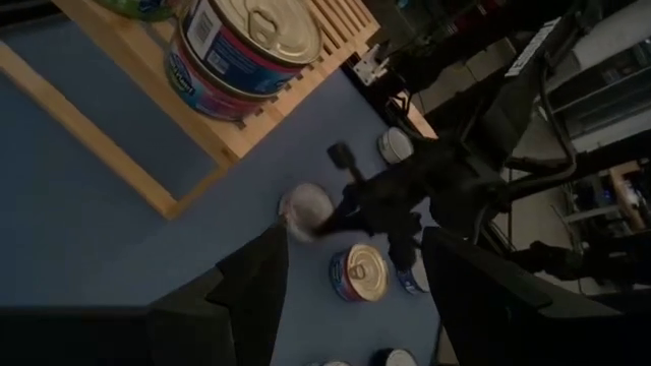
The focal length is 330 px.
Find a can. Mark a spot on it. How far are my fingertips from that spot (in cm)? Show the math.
Where the fingertips would meet: at (358, 243), depth ≈ 11.0 cm
Can: at (254, 39), depth ≈ 18.9 cm
Ahead = object depth - fingertip depth = 18.9 - 11.0 = 7.9 cm
Right of the fingertips ≈ -5.2 cm
Down from the fingertips ≈ -10.4 cm
Straight-line distance = √(ahead² + right² + down²) = √(7.9² + (-5.2)² + (-10.4)²) = 14.1 cm
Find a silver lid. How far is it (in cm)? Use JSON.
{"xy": [277, 23], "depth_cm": 20.7}
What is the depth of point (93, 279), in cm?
30.3
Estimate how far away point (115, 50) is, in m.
0.234
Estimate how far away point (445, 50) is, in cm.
61.2
